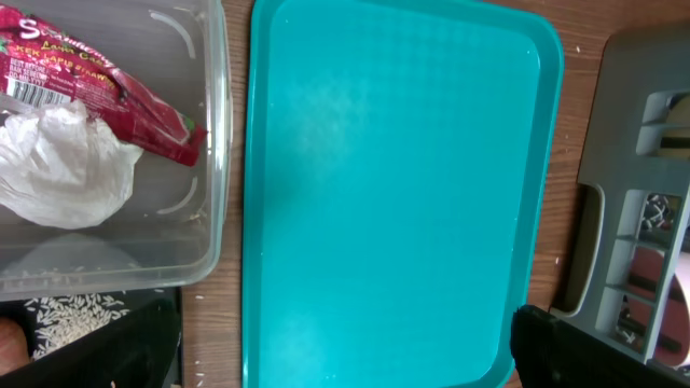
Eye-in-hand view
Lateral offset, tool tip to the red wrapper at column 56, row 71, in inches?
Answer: Close to 7.4 inches left.
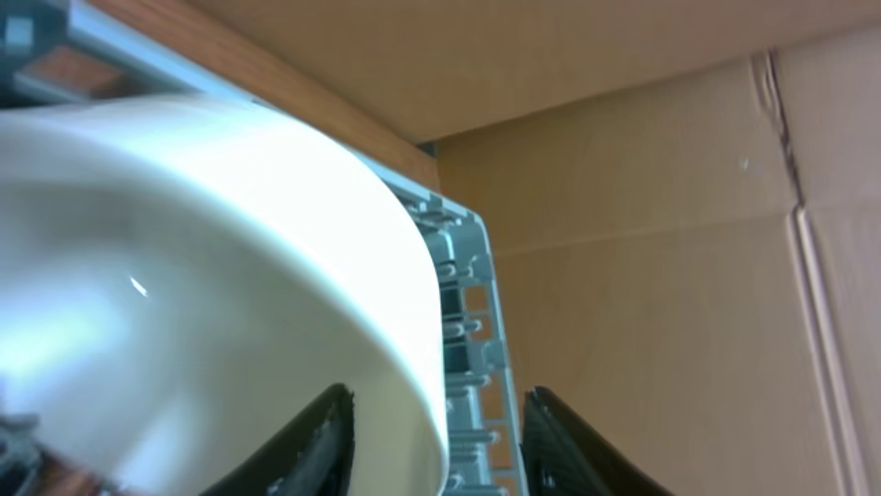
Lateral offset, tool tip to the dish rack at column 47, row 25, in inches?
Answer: Close to 4.3 inches left.
